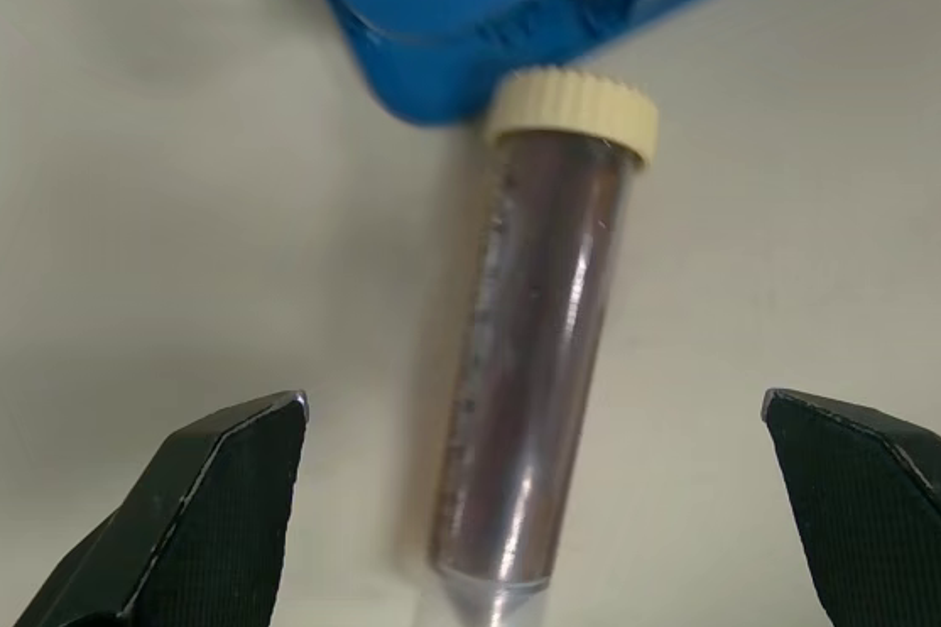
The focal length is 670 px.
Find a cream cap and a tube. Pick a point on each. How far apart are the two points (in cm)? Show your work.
Cream cap: at (548, 98), depth ≈ 13.4 cm
Tube: at (570, 132), depth ≈ 13.5 cm
Offset in the image plane ≈ 0.8 cm
Depth offset = 13.5 - 13.4 = 0.1 cm
Total distance = √(offset in the image plane² + depth offset²) = √(0.8² + 0.1²) = 0.8 cm
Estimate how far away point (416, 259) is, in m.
0.159
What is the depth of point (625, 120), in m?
0.135
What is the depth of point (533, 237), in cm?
13.7
